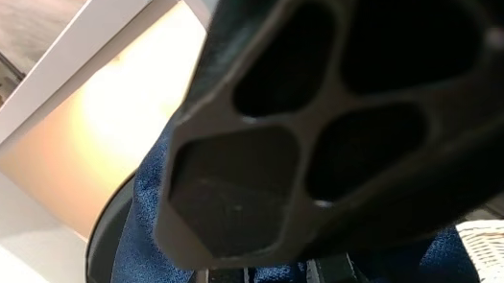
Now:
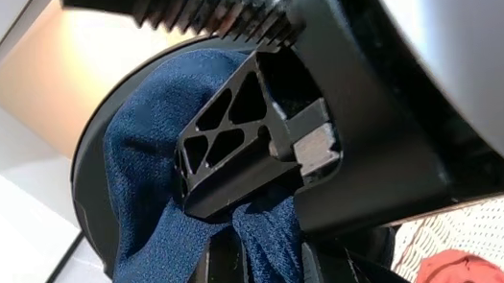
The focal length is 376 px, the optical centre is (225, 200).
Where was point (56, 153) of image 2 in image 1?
[59, 224]
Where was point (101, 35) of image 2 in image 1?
[118, 121]
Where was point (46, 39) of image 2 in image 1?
[65, 123]
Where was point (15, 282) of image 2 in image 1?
out of view
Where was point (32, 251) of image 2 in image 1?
out of view
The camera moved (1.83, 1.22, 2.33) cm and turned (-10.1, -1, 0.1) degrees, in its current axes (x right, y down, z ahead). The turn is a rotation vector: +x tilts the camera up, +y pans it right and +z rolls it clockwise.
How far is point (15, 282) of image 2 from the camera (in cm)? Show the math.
In image 1: out of view, so can't triangulate
Depth by eye ≈ 158.2 cm
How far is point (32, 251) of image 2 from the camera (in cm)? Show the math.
In image 1: out of view, so can't triangulate
Depth by eye ≈ 162.3 cm
